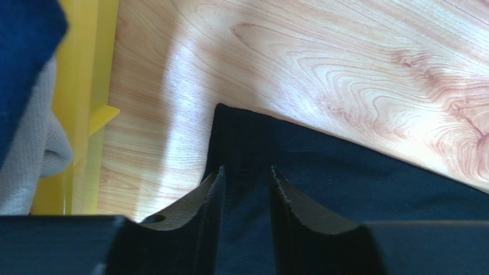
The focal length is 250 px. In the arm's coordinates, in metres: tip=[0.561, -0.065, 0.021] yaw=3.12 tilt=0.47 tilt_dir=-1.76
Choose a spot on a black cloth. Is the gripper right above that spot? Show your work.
Black cloth: pixel (344, 172)
Spot straight below the gripper: (246, 167)
Gap right in the image ≈ 0.064 m
Gap up in the image ≈ -0.006 m
Image right, in the arm's axes = (cos(yaw), sin(yaw)) = (cos(3.12), sin(3.12)) = (-1.000, 0.022)
Image up, in the arm's axes = (-sin(yaw), cos(yaw)) = (-0.022, -1.000)
Move = gap right * image right + gap up * image up = 0.064 * (-1.000, 0.022) + (-0.006) * (-0.022, -1.000) = (-0.064, 0.007) m
Goal = tip + move = (0.561, -0.065) + (-0.064, 0.007) = (0.497, -0.058) m
Length of the move = sqrt((-0.064)^2 + 0.007^2) = 0.064 m
Lined up (within 0.02 m)? 0.064 >= 0.02, so no
